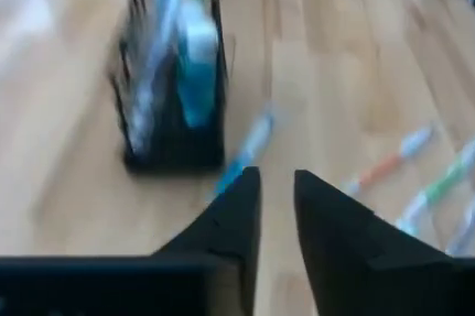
To get the plastic-wrapped toothbrush at <414, 141> more centred, should the arm rotate the camera a bit right?
yes
Would taping a card over the left half of the image leave the plastic-wrapped toothbrush at <414, 141> mostly uncovered?
yes
